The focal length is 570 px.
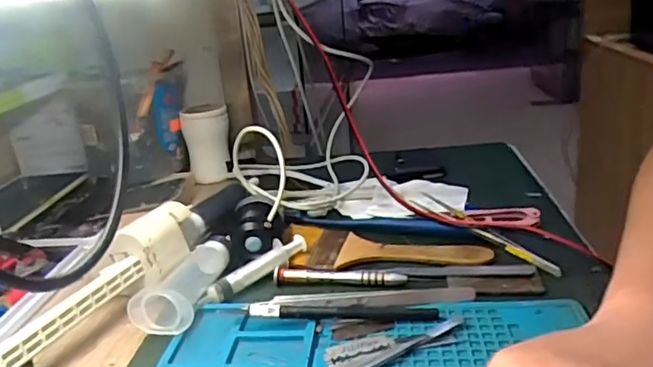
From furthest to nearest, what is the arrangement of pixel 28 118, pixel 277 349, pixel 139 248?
pixel 28 118, pixel 139 248, pixel 277 349

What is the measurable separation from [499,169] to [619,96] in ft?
2.261

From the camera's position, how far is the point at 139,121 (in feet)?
1.930

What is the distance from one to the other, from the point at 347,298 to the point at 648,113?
36.38 inches

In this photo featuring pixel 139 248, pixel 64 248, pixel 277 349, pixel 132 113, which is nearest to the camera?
pixel 277 349

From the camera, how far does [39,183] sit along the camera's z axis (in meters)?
0.679

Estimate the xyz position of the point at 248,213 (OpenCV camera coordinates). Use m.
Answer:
(-0.060, 0.023, 0.443)

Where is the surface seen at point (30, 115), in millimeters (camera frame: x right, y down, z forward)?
(-348, -80, 658)

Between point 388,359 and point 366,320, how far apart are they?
3.8cm

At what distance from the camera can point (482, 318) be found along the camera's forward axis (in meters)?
0.349

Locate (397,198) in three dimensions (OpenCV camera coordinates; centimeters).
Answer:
(6.3, 1.4, 52.1)

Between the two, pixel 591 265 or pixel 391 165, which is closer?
pixel 591 265

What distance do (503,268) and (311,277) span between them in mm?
132

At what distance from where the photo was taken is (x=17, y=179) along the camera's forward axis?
67.4 cm

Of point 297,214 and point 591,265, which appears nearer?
point 591,265

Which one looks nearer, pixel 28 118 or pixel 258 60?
pixel 258 60

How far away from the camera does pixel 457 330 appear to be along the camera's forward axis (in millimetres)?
339

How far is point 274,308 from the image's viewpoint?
356 mm

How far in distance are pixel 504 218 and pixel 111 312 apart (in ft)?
1.010

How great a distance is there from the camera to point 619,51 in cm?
105.2

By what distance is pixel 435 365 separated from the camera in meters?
0.315

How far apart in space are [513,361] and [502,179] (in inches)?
14.60

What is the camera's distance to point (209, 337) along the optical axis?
1.153 feet
